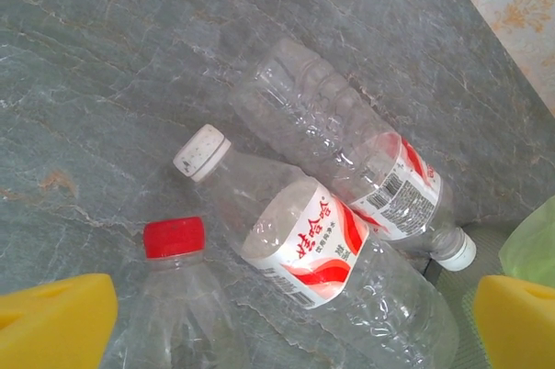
distance camera the white cap at column 198, row 157
(in inches) No need to be exact.

8in

Ignoring left-right and up-down, how far ahead of the fingers along the gripper's pointing direction is the red-and-white label at column 311, row 267, in inches? No need to be exact.

3in

How far apart sideways are the gripper tips and the white cap at column 198, row 157, and in what direction, in inches? No need to be exact.

2in to the left

State the lateral offset of the green bag at column 544, row 251 with respect to the gripper tips. (in inches) No need to be exact.

6in to the right

Give the straight-line distance between the barcoded bottle at column 305, row 240 and the tool tip. (in inches) No need to be exact.

4in

